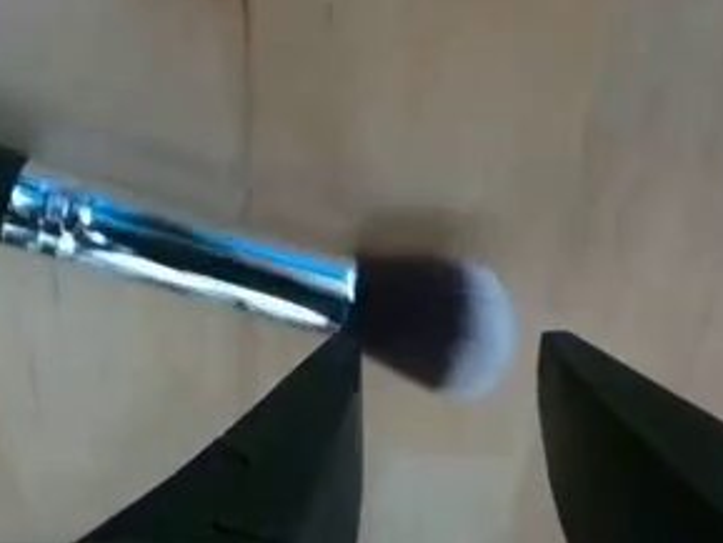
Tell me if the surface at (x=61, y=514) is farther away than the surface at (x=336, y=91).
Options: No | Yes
Yes

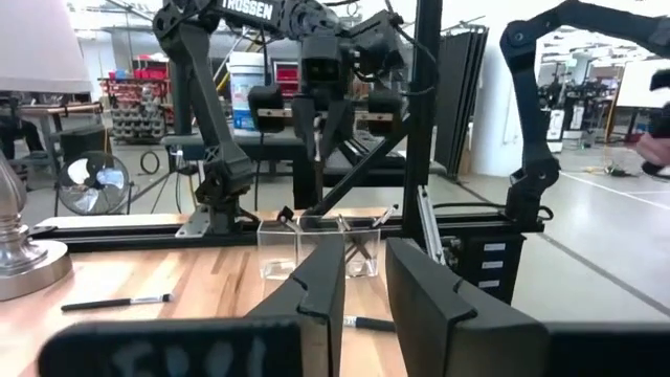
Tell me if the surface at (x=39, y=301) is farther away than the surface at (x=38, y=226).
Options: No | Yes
No

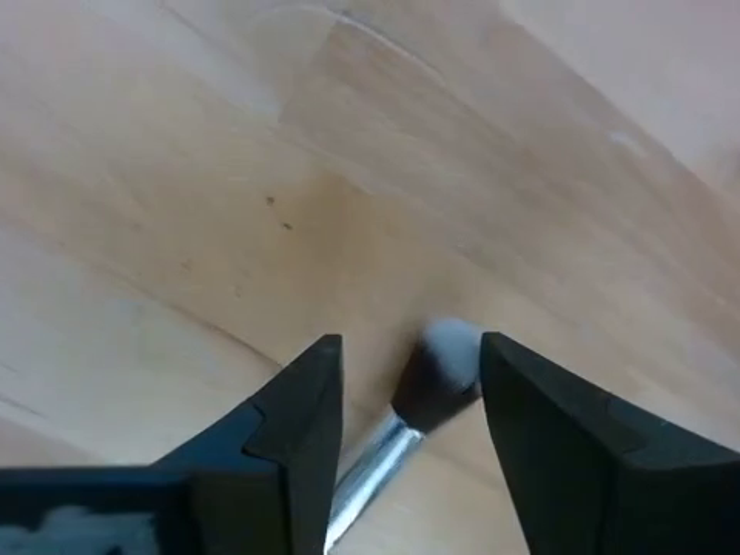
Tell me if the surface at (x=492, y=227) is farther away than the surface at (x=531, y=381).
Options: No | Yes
Yes

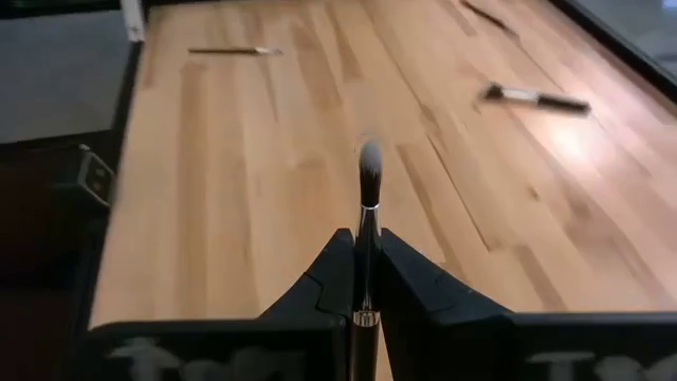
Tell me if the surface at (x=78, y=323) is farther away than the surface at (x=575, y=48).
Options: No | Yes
No

